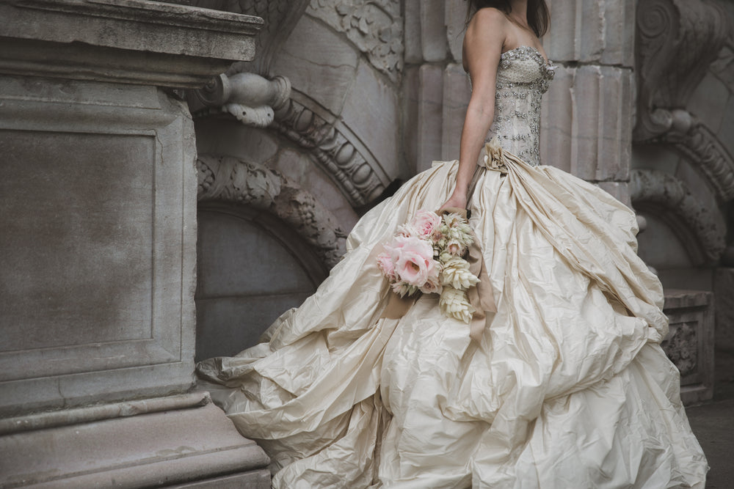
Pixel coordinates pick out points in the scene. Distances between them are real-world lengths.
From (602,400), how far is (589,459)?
202 mm

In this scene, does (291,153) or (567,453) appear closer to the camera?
(567,453)

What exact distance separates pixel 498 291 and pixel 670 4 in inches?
134

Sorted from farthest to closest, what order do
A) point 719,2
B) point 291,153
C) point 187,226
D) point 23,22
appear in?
1. point 719,2
2. point 291,153
3. point 187,226
4. point 23,22

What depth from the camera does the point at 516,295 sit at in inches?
94.4

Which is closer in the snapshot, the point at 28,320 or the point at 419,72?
the point at 28,320

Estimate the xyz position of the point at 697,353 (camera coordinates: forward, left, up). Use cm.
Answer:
(422, -175, -58)

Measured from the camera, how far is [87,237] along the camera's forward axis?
2.03 meters

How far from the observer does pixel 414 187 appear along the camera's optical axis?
2855 mm

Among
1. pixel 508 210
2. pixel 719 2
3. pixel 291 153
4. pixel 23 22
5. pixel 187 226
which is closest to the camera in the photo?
pixel 23 22

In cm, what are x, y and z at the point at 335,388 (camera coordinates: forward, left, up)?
(242, 10, -44)

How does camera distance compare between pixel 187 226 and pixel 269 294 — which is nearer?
pixel 187 226

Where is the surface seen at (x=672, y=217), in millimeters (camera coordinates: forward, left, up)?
(5418, -2079, 185)

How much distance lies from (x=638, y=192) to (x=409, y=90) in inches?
74.6

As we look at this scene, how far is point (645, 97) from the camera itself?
5.04 metres

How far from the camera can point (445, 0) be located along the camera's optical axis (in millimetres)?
3752

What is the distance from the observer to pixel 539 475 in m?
2.12

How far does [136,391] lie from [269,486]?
44 centimetres

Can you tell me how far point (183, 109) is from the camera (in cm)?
216

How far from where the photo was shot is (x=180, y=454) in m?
2.05

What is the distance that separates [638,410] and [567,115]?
192 centimetres

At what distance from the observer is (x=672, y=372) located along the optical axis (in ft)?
8.35

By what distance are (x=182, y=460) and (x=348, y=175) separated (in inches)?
78.7
